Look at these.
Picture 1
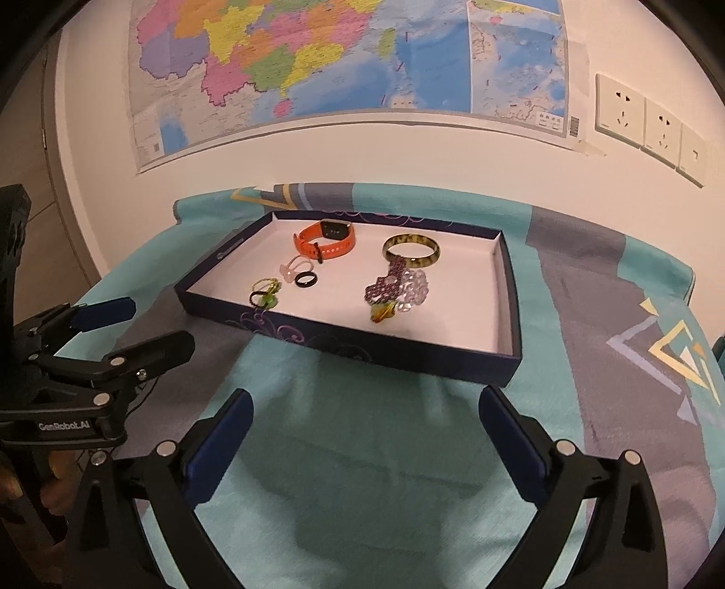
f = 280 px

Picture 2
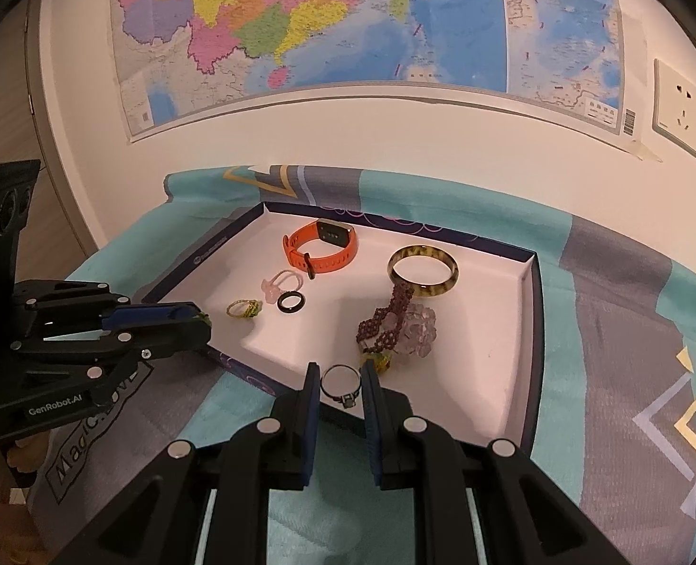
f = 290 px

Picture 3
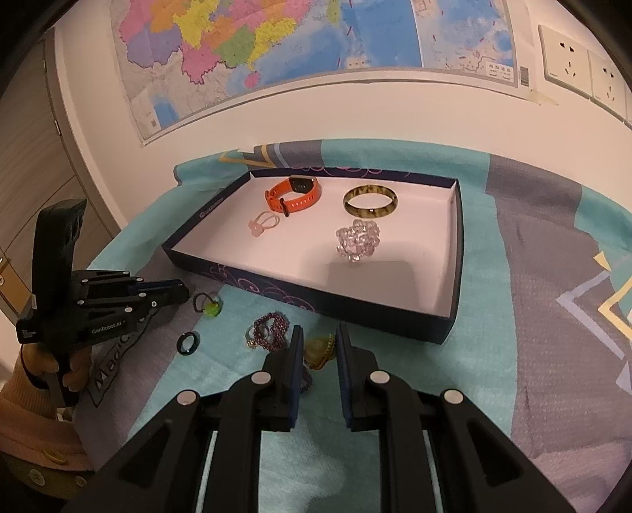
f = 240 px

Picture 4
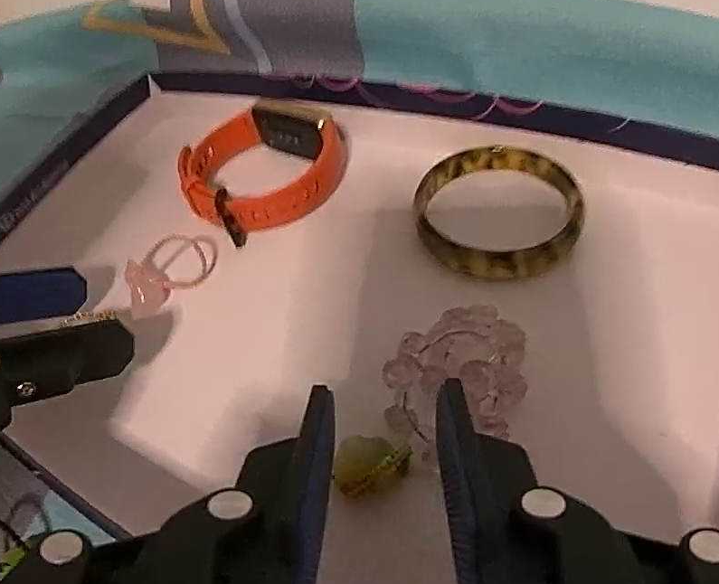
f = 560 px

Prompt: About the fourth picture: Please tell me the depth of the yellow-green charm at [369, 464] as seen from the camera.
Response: about 13.6 centimetres

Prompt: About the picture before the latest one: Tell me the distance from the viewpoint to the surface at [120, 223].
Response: about 107.4 centimetres

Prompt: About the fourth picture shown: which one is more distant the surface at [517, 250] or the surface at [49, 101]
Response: the surface at [49, 101]

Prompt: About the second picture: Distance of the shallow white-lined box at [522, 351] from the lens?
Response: about 17.9 centimetres

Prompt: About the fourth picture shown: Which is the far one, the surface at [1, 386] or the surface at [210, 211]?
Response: the surface at [210, 211]

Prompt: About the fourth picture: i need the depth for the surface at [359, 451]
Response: about 14.1 centimetres

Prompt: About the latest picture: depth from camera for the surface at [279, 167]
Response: about 23.7 centimetres

